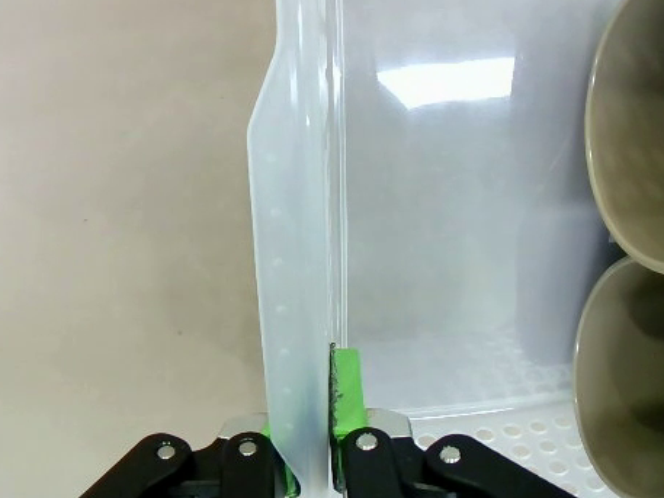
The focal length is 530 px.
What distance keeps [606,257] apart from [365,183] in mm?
99

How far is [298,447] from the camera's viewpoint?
0.107 meters

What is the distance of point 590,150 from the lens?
15.6cm

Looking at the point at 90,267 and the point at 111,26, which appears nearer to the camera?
the point at 111,26

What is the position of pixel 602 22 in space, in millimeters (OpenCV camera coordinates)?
(89, -73, 146)

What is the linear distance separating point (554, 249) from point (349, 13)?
0.355ft

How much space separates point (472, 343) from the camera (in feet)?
0.628

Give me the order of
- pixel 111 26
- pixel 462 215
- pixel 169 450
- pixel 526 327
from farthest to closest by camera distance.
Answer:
pixel 526 327
pixel 462 215
pixel 111 26
pixel 169 450

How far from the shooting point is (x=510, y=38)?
0.482ft

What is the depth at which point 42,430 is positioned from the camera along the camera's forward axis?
19.9cm

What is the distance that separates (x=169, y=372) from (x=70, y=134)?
0.309 feet

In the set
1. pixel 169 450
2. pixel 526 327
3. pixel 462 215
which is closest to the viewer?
pixel 169 450

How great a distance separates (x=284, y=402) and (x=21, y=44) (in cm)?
13.7

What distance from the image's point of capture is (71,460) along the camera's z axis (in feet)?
0.676

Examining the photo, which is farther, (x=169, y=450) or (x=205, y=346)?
(x=205, y=346)

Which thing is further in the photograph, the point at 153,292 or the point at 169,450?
the point at 153,292

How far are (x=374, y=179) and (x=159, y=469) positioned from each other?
0.359 feet

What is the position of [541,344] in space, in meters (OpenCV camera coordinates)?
(0.082, 0.038, 0.195)

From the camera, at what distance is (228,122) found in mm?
156

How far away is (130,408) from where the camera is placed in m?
0.195

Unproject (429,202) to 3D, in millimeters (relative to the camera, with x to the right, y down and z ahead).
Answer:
(31, -15, 167)

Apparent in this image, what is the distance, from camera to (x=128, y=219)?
16.5cm

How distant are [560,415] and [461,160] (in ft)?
0.398
